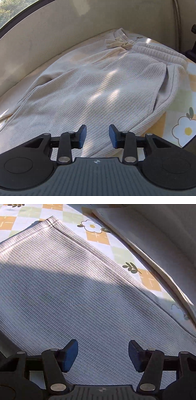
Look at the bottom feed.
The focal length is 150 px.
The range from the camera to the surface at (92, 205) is 0.41 meters.
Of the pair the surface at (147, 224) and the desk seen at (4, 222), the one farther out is the surface at (147, 224).
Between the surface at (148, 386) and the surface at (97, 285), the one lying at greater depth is the surface at (97, 285).
